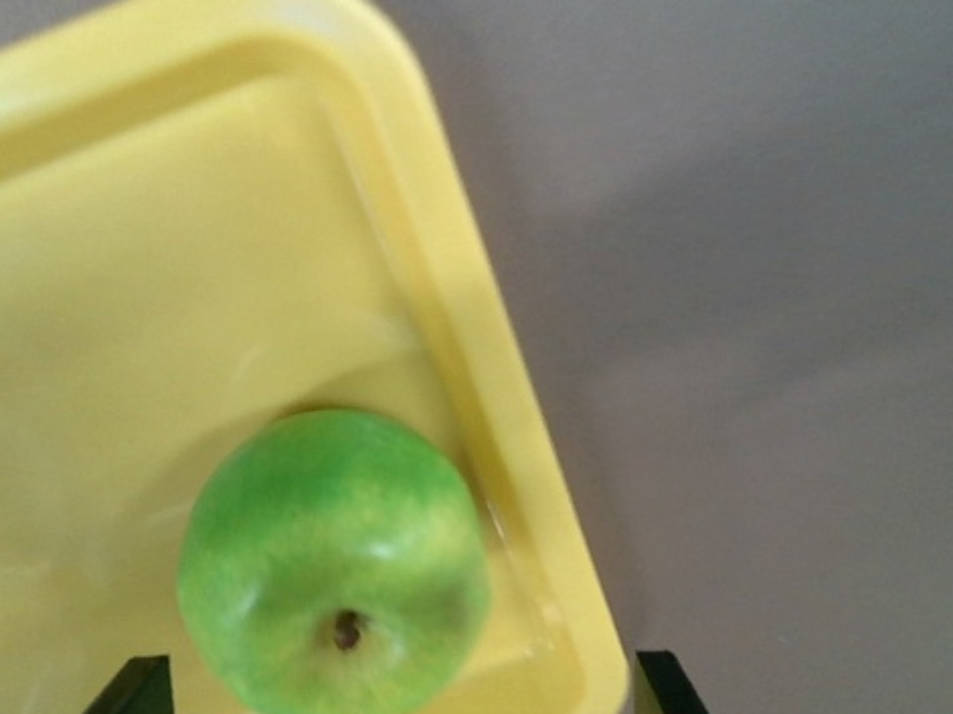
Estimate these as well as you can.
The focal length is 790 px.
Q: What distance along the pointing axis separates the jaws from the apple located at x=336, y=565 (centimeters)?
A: 1.7
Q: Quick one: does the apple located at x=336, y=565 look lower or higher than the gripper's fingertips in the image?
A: higher
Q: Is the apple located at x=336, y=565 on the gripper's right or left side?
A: left
